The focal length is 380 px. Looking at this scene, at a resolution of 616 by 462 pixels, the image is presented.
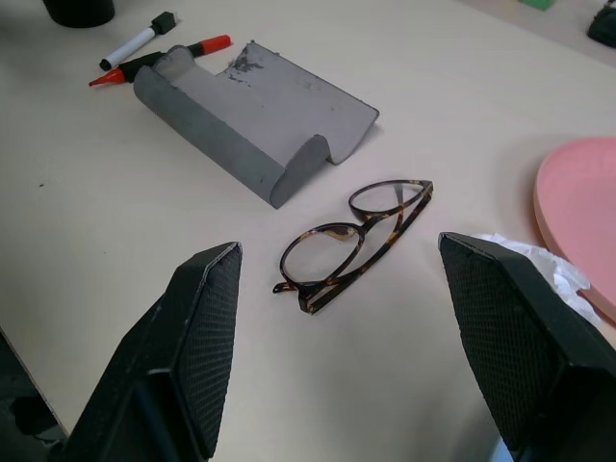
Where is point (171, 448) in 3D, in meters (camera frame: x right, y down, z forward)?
(-0.022, 0.036, 0.063)

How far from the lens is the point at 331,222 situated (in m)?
0.256

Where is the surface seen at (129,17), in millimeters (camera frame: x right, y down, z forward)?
(-186, -227, 399)

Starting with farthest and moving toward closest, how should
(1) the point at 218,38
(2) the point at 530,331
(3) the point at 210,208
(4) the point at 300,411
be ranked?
1. (1) the point at 218,38
2. (3) the point at 210,208
3. (4) the point at 300,411
4. (2) the point at 530,331

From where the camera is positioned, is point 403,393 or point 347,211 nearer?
point 403,393

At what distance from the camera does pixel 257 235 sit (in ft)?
0.804

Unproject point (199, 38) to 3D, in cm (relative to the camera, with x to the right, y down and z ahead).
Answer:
(-10.7, -19.7, 38.6)

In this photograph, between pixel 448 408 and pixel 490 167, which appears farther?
pixel 490 167

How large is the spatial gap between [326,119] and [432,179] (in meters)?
0.099

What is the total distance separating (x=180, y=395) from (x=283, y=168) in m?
0.193

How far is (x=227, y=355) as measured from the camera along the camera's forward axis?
0.278ft

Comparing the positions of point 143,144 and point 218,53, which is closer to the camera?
point 143,144

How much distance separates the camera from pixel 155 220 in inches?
9.64

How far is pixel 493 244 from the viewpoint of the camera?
0.282 ft

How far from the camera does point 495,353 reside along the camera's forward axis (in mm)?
74

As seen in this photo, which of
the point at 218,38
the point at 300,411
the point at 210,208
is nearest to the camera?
the point at 300,411

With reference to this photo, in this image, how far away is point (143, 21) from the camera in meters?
0.397

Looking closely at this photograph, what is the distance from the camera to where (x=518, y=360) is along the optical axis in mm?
67

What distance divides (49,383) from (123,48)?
30.0 cm

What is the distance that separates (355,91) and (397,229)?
0.162 m

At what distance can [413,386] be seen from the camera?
19.6 cm

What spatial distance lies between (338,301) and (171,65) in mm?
229

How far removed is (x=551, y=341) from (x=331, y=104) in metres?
0.296
